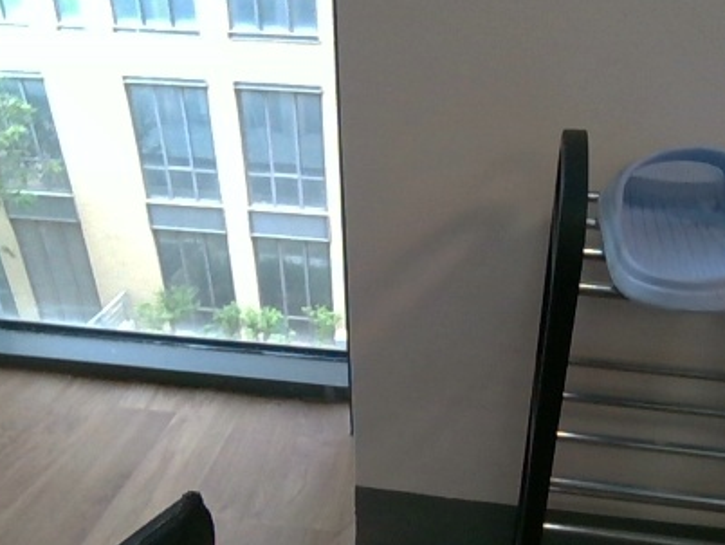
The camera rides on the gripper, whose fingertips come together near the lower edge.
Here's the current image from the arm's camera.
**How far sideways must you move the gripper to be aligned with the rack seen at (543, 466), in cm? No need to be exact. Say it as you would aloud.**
seven centimetres right

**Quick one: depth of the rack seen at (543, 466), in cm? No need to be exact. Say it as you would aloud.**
forty-nine centimetres

